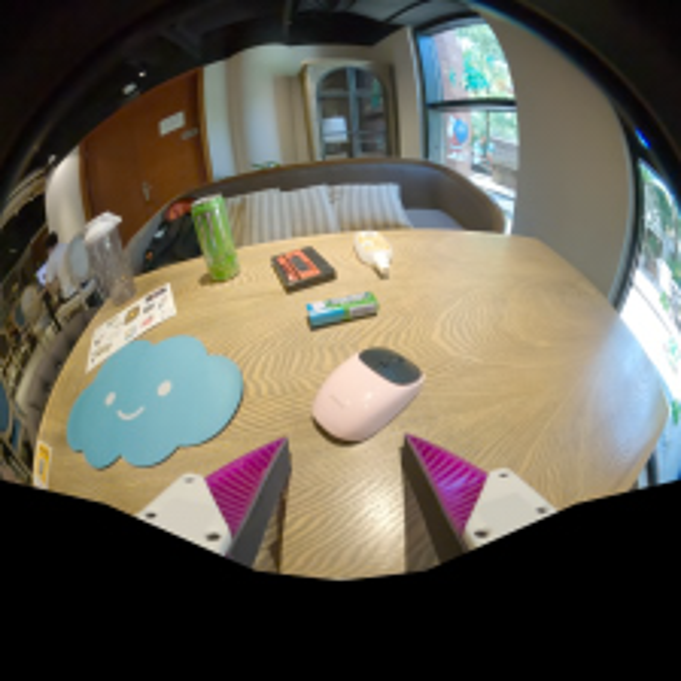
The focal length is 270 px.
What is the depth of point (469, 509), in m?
0.073
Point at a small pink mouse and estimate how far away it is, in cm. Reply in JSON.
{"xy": [366, 390], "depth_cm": 20.3}
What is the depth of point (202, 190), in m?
1.262
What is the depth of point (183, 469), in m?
0.184
